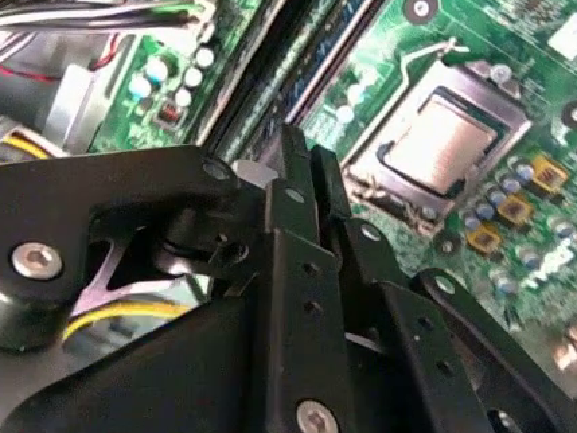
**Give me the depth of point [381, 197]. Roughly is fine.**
23 centimetres.

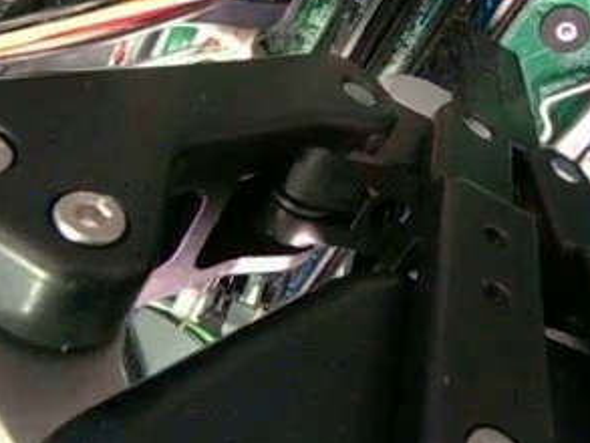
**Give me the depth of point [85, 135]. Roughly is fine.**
9 centimetres.

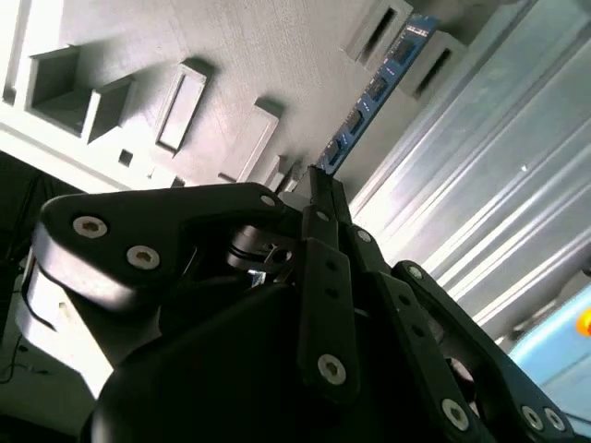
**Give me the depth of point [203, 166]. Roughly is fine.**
25 centimetres.

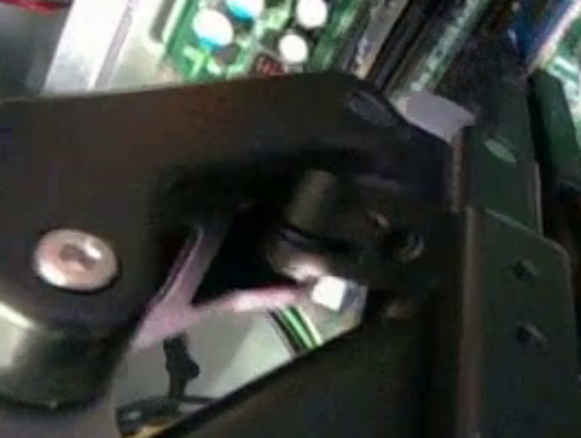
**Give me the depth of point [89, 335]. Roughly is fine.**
7 centimetres.

